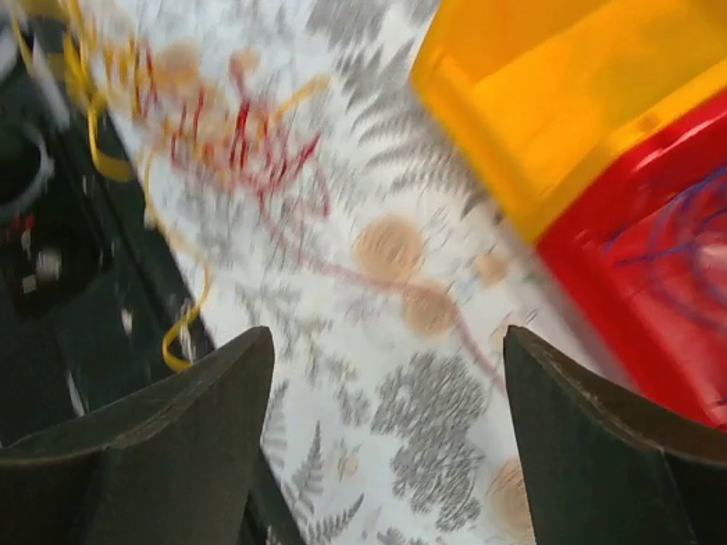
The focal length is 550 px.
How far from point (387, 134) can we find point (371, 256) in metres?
0.08

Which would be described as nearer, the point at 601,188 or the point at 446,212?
the point at 601,188

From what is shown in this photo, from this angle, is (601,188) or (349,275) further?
(349,275)

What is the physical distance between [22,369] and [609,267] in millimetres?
347

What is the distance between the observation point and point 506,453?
0.26m

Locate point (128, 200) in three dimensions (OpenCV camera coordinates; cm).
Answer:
(-15.7, -4.8, 37.3)

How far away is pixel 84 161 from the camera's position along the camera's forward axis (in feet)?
1.29

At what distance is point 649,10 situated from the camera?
304 mm

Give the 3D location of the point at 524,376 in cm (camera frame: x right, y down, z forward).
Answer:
(3.9, 2.5, 13.0)

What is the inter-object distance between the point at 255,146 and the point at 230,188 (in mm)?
31

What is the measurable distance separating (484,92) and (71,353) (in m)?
0.30

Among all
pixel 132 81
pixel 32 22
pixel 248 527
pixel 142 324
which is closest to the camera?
pixel 248 527

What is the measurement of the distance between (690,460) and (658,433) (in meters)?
0.02

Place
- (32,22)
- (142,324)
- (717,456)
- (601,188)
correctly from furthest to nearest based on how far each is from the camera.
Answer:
1. (32,22)
2. (142,324)
3. (601,188)
4. (717,456)

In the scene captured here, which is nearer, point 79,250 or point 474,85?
point 474,85

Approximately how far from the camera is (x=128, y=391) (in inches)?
12.99

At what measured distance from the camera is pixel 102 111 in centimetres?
39.9

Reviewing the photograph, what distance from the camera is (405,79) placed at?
337mm

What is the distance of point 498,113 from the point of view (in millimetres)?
310

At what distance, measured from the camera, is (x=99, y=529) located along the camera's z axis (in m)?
0.07

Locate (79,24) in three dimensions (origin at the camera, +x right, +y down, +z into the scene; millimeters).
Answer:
(-219, -192, 429)

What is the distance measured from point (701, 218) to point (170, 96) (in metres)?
0.34

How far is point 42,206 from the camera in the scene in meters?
0.38
